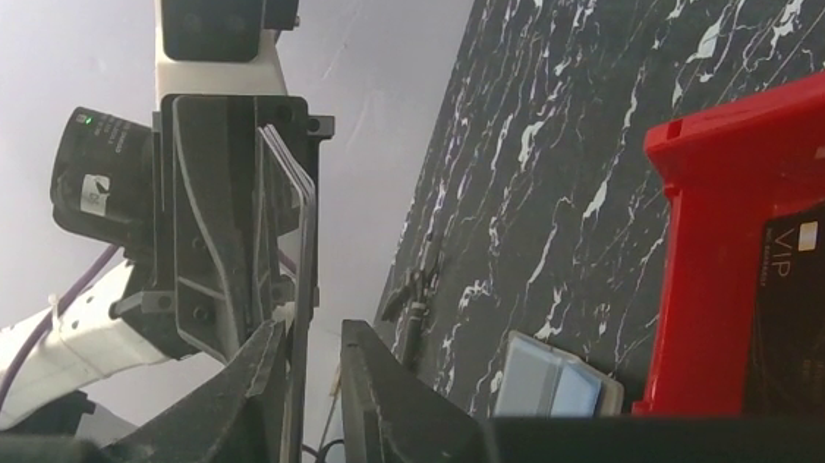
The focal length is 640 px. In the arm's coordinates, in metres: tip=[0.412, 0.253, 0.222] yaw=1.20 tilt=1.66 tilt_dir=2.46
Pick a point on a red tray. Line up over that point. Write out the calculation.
Red tray: at (770, 153)
Going straight down, the gripper lands: right of the picture
Offset right in the picture ≈ 0.057 m (as if seen from straight overhead; perspective puts the point's pixel left of the landing spot)
Offset up in the picture ≈ 0.079 m
Picture right, in the arm's axes = (cos(yaw), sin(yaw)) = (cos(1.20), sin(1.20)) = (0.362, 0.932)
Picture up, in the arm's axes = (-sin(yaw), cos(yaw)) = (-0.932, 0.362)
Move = offset right × picture right + offset up × picture up = 0.057 × (0.362, 0.932) + 0.079 × (-0.932, 0.362) = (-0.053, 0.082) m
New position = tip + move = (0.412, 0.253) + (-0.053, 0.082) = (0.359, 0.335) m
Length of the move = √((-0.053)² + 0.082²) = 0.098 m
Lined up before moving (within 0.02 m)? 0.098 ≥ 0.02, so no
